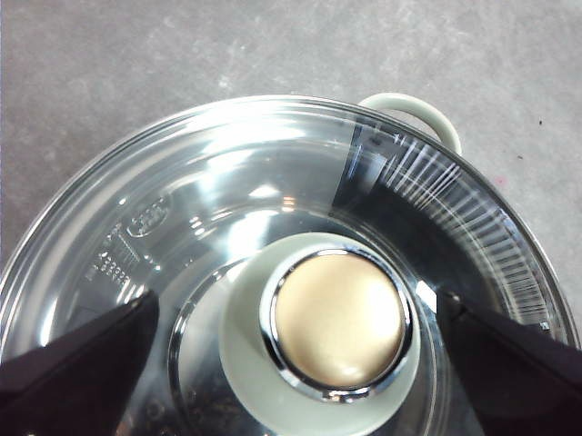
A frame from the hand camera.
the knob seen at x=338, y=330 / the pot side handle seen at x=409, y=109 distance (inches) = 6.8
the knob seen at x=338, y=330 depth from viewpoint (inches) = 4.9
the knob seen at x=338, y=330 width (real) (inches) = 1.6
